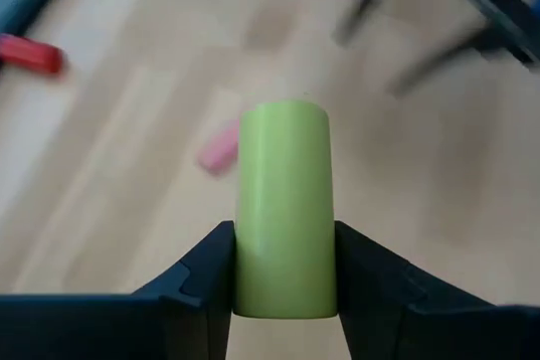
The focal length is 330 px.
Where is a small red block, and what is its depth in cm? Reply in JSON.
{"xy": [23, 52], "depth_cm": 34.1}
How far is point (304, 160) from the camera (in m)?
0.087
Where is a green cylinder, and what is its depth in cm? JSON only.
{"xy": [285, 229], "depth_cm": 8.1}
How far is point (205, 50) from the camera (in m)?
0.366
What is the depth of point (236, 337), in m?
0.277
